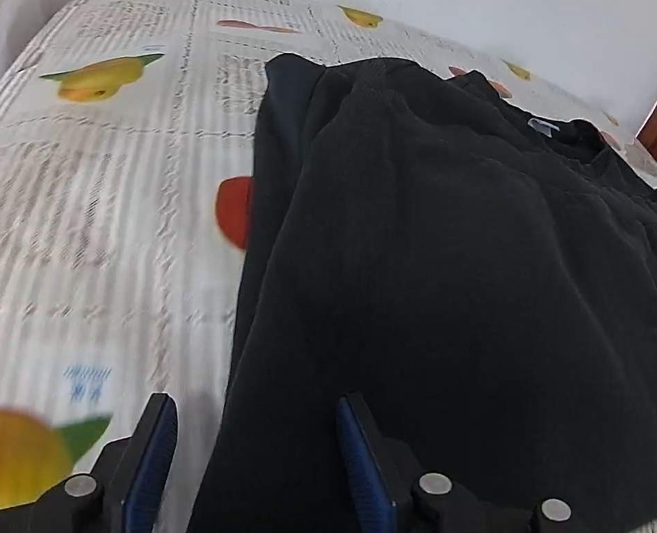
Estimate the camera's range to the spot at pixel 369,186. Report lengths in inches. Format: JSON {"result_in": 6.6}
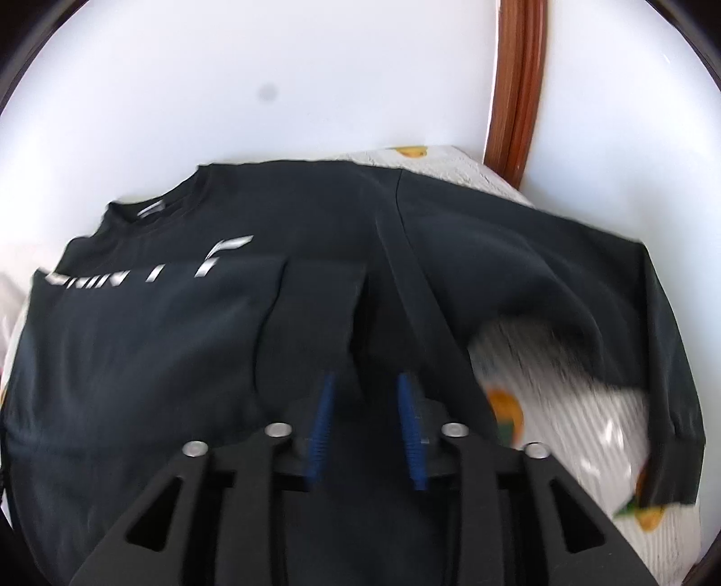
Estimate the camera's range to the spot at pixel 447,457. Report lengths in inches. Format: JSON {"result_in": 2.7}
